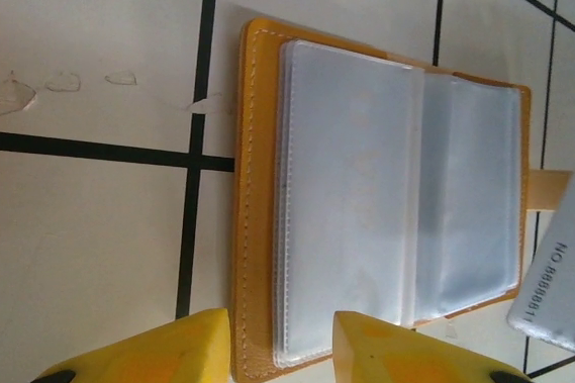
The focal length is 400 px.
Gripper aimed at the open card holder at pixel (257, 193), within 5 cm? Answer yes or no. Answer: yes
